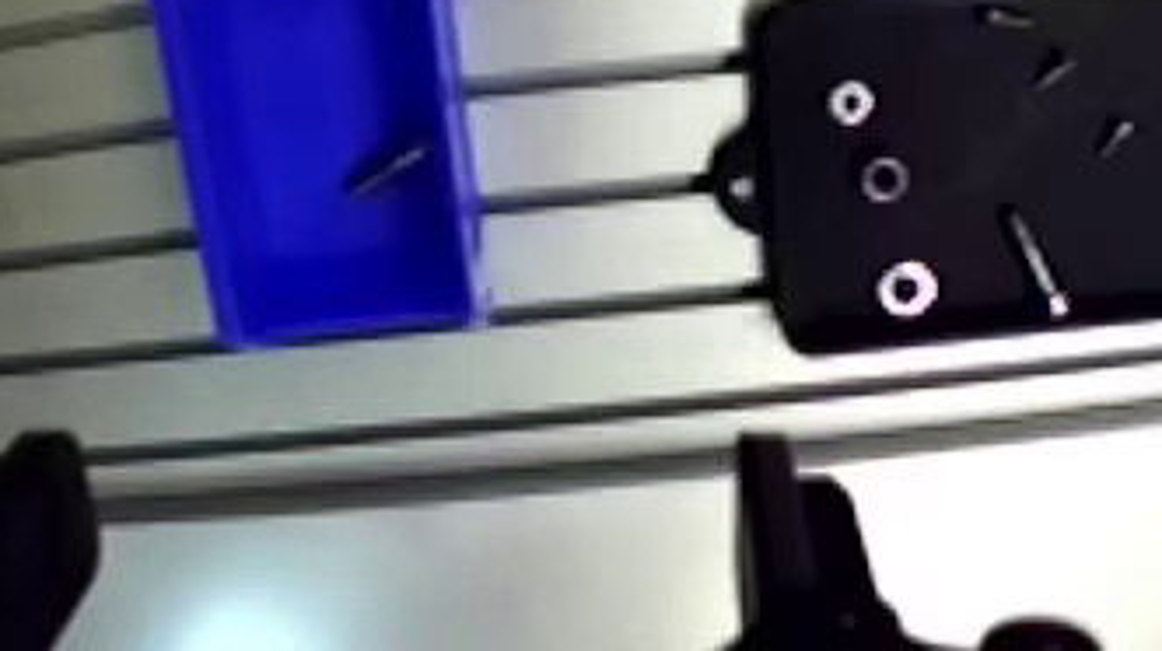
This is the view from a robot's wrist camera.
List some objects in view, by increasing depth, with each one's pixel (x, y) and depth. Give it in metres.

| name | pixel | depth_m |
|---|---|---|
| metal nut | [880, 180] | 0.552 |
| metal nut | [908, 288] | 0.572 |

